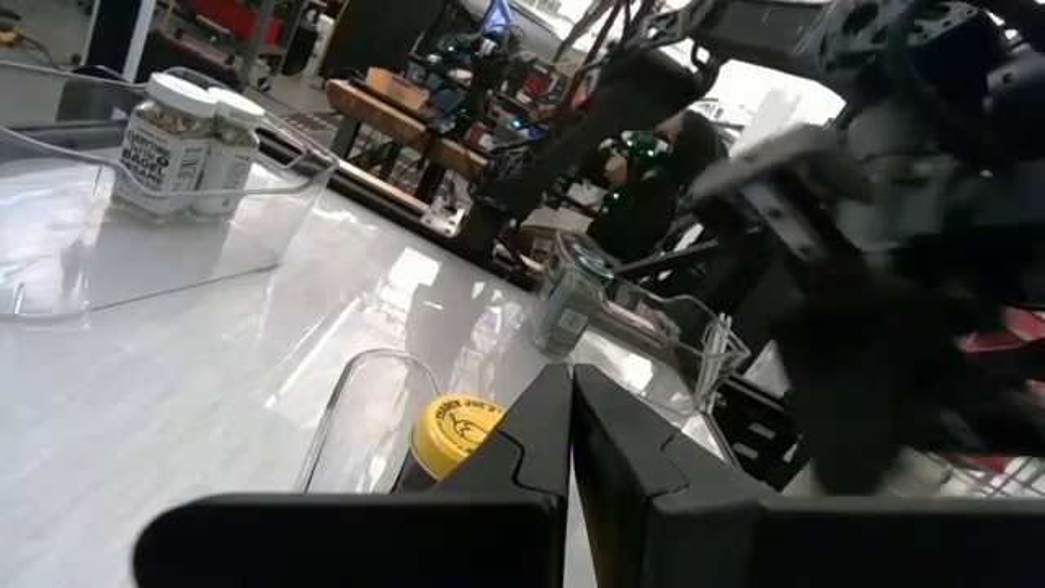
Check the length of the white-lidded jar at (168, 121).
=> 10.7 centimetres.
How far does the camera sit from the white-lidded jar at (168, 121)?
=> 40.2 centimetres.
